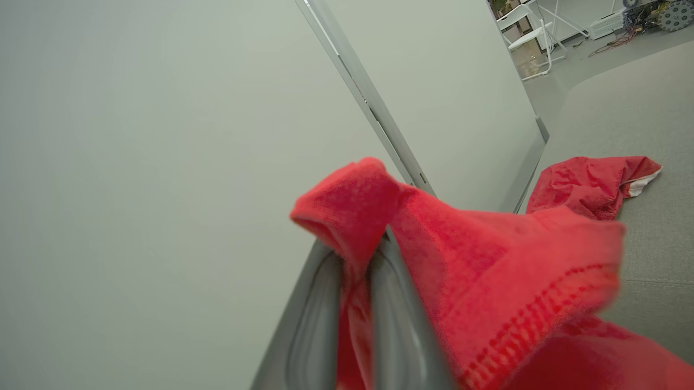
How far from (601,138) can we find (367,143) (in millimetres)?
605

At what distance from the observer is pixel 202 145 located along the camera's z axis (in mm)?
458

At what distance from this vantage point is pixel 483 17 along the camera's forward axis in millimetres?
1149

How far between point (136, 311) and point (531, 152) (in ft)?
4.97

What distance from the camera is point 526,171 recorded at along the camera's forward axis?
3.905 feet

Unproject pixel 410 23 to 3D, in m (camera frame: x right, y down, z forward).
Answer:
(0.207, -0.535, 0.852)

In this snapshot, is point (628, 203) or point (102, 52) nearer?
point (102, 52)

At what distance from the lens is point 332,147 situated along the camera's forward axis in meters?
0.63

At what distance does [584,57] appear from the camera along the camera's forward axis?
253.8 centimetres

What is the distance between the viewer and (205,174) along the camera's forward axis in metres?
0.46

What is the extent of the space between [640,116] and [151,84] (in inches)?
42.66

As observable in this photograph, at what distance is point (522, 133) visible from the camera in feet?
4.00

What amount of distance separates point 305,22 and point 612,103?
0.93m

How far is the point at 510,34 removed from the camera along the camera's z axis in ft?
10.11

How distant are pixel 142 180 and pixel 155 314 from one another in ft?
0.69

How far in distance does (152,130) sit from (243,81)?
18.9cm

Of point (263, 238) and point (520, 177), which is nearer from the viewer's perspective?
point (263, 238)

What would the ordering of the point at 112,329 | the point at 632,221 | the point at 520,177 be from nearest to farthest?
1. the point at 112,329
2. the point at 632,221
3. the point at 520,177

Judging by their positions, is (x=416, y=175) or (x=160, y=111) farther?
(x=416, y=175)

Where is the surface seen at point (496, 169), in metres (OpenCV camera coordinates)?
(0.597, -0.067, 1.040)

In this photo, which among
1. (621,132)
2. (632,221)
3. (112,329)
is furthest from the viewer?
(621,132)

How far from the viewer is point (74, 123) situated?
0.36 meters

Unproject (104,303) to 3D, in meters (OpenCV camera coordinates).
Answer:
(-0.345, 0.167, 0.357)
